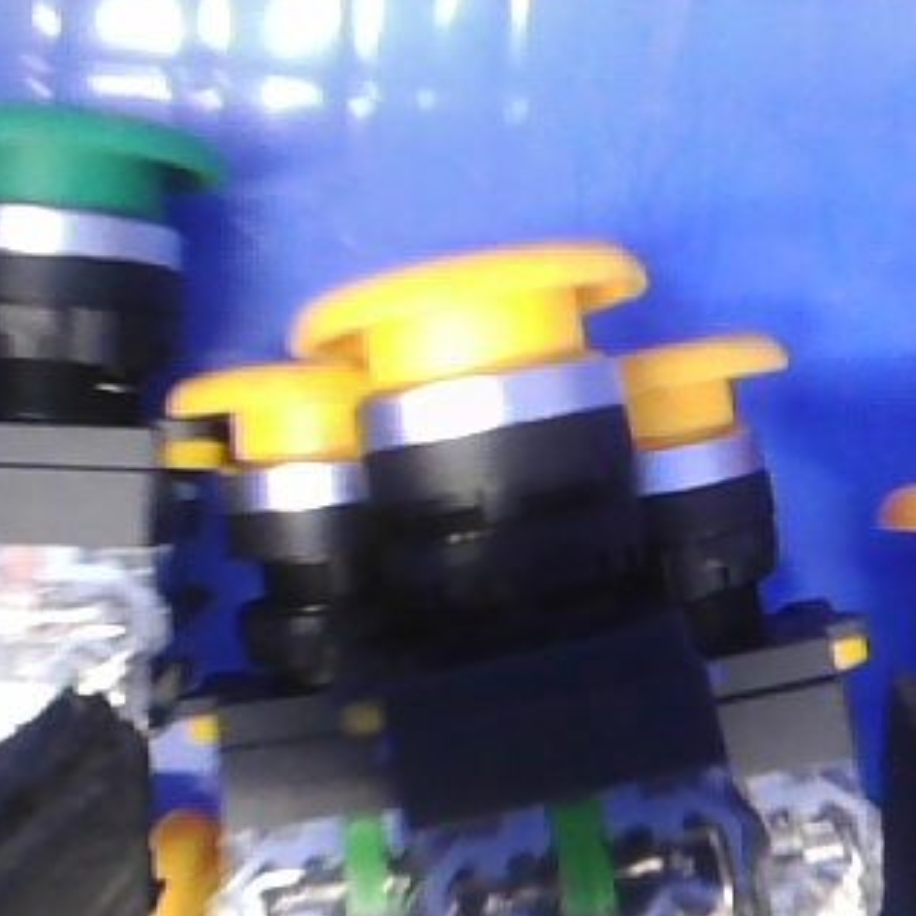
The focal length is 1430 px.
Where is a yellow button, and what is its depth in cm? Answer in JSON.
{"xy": [492, 309], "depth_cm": 13.9}
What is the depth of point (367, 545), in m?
0.17
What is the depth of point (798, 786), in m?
0.16
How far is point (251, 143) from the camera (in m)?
0.20
